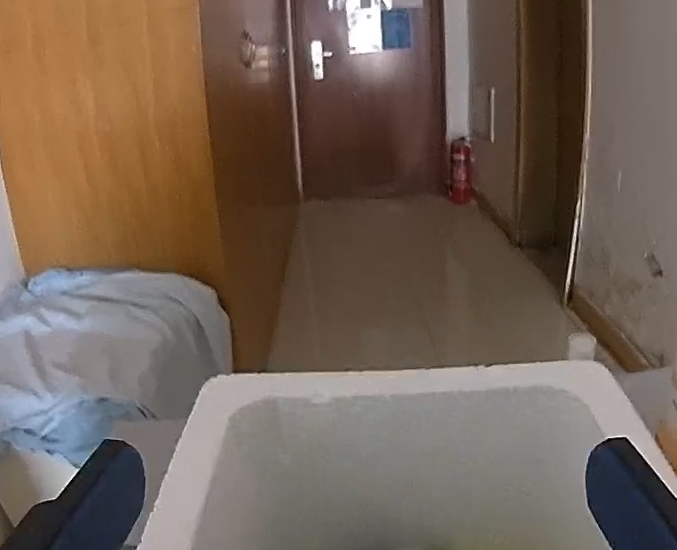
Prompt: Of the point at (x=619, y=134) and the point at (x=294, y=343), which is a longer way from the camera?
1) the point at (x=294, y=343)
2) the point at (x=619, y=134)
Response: 1

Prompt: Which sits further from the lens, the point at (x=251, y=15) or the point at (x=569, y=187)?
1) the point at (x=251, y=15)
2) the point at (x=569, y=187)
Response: 2

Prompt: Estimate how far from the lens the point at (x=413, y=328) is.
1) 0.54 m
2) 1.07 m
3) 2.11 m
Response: 3

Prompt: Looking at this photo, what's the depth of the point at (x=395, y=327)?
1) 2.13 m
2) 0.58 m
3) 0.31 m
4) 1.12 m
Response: 1

